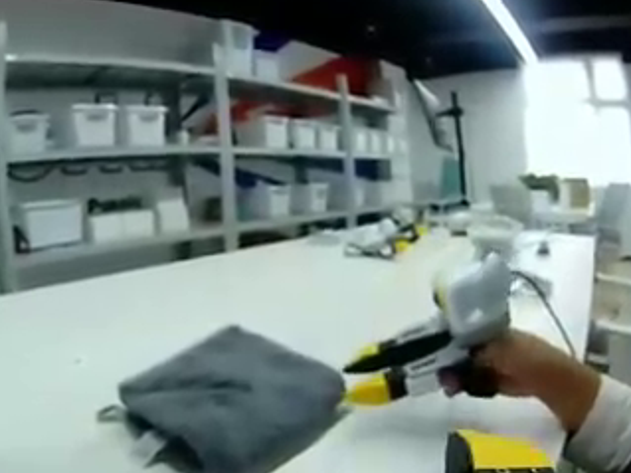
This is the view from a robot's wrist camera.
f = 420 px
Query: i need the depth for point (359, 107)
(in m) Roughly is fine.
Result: Relative to the camera, point (359, 107) sits at a depth of 4.8 m.
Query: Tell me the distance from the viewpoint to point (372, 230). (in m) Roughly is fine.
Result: The depth of point (372, 230) is 1.5 m.
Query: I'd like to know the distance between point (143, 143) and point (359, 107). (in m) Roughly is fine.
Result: distance from point (143, 143) to point (359, 107) is roughly 3.1 m
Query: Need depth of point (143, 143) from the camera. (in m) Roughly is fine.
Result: The depth of point (143, 143) is 2.3 m.
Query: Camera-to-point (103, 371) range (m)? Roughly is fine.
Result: Measured from the camera, point (103, 371) is 0.5 m away.
